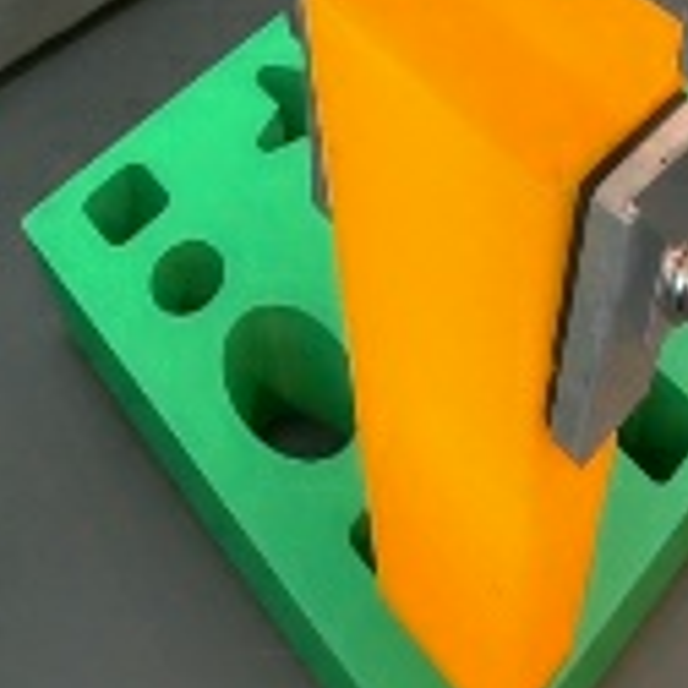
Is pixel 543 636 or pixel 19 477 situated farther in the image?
pixel 19 477

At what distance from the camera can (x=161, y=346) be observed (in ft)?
0.978

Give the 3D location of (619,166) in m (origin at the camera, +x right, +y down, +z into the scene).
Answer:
(0.034, -0.017, 0.106)

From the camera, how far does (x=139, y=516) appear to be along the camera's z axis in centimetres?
32.4

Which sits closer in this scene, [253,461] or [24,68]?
[253,461]

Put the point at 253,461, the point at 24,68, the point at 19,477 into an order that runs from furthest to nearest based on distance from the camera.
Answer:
the point at 24,68 → the point at 19,477 → the point at 253,461

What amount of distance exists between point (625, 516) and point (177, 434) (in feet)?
0.467

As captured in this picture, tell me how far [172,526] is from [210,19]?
22.7 cm

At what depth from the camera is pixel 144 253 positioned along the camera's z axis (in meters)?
0.319

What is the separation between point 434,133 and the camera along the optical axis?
11.7cm

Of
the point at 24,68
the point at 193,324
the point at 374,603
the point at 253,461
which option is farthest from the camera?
the point at 24,68

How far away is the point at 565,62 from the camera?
0.371ft

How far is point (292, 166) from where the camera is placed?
333 mm

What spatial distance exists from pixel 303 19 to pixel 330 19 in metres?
0.018

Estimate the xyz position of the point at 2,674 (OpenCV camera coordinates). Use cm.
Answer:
(-11.8, 8.6, 30.0)

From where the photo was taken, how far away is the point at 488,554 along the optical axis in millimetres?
165

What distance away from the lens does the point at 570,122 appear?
10.8 cm

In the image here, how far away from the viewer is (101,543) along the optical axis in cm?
32.0

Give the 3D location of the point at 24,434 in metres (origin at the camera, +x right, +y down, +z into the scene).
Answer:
(-0.126, 0.027, 0.348)

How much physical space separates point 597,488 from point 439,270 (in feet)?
0.198

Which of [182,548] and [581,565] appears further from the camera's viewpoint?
[182,548]

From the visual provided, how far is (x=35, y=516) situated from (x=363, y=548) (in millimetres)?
135
